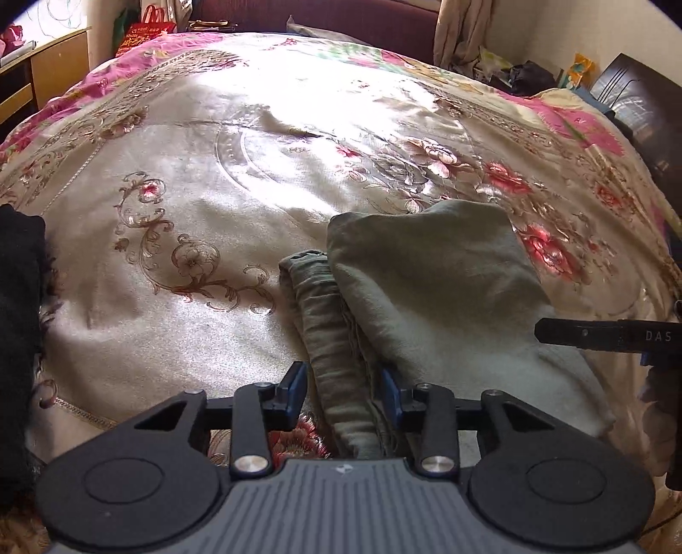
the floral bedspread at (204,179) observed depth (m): 0.267
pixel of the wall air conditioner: Not in frame.
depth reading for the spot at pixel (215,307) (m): 0.204
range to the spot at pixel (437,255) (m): 0.200
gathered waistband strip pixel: (336,341)
